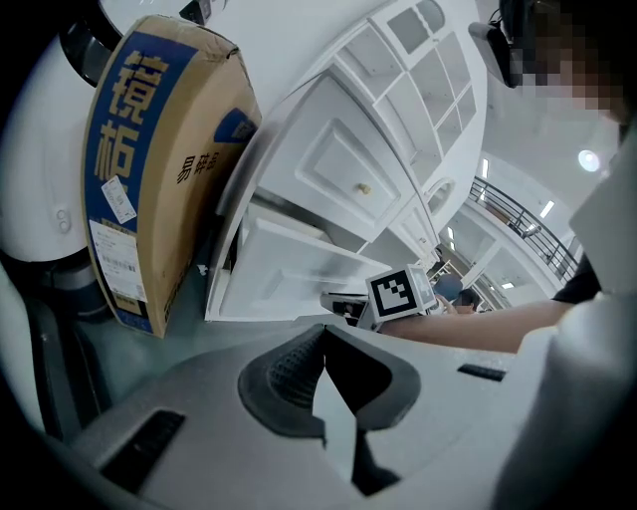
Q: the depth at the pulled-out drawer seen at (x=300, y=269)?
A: Approximately 24.0 cm.
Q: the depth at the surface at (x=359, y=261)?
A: Approximately 29.9 cm.
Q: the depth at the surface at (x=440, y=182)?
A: Approximately 133.3 cm.
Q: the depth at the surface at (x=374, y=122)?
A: Approximately 22.3 cm.
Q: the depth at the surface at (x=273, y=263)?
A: Approximately 20.4 cm.
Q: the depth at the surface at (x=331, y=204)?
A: Approximately 32.0 cm.
